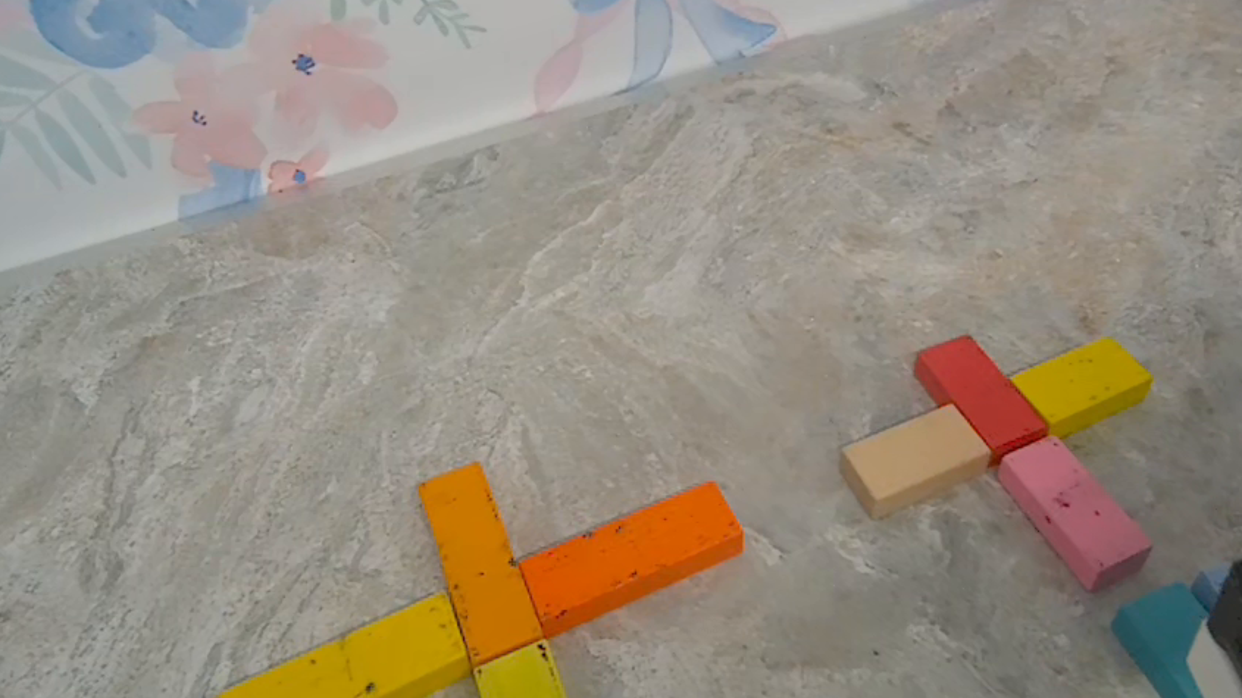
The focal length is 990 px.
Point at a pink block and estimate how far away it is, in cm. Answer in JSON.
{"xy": [1089, 528], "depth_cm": 40.5}
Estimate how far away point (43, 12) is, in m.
0.516
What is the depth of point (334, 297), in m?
0.530
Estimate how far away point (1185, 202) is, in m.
0.572
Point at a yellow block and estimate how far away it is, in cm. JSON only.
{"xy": [354, 682], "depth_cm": 36.3}
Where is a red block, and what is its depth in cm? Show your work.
Position in the image: (961, 375)
Edges: (933, 347), (1021, 446)
Size in pixels = sqrt((1021 - 933)^2 + (446 - 347)^2) = 132 px
Real size: about 5.9 cm
Depth = focal length * real size / size in pixels = 990 * 5.9 / 132 = 44.2 cm
